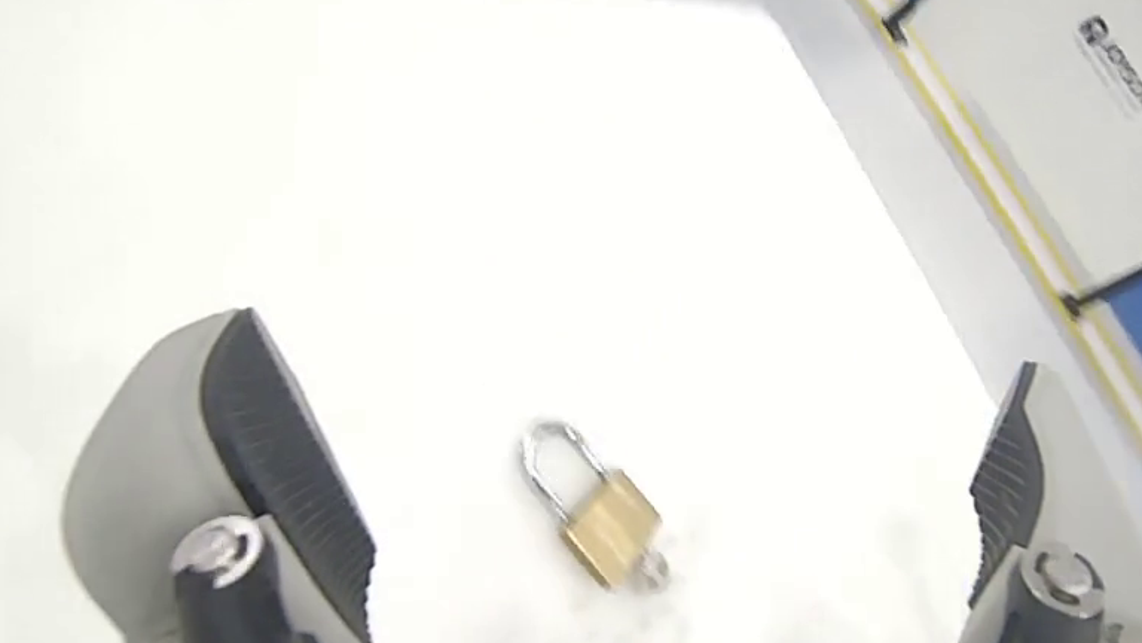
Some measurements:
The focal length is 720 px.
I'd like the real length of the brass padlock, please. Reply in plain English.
9.9 centimeters end to end.
